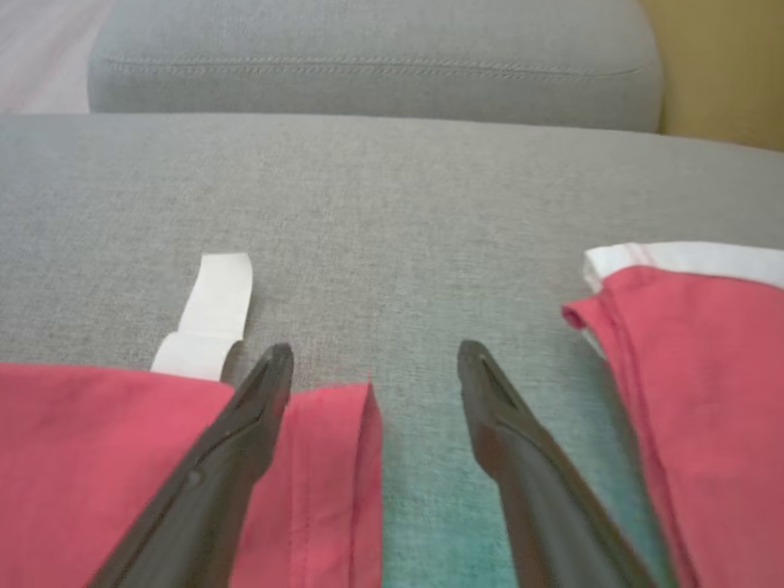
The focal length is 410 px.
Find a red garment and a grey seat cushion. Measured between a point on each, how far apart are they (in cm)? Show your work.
Red garment: pixel (7, 460), depth ≈ 12.2 cm
Grey seat cushion: pixel (528, 56), depth ≈ 32.9 cm
Offset in the image plane ≈ 35.4 cm
Depth offset = 32.9 - 12.2 = 20.7 cm
Total distance = √(offset in the image plane² + depth offset²) = √(35.4² + 20.7²) = 41.0 cm
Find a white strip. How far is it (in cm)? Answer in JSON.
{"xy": [195, 348], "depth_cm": 14.5}
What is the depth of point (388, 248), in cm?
17.6
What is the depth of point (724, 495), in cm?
9.5
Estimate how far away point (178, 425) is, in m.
0.126
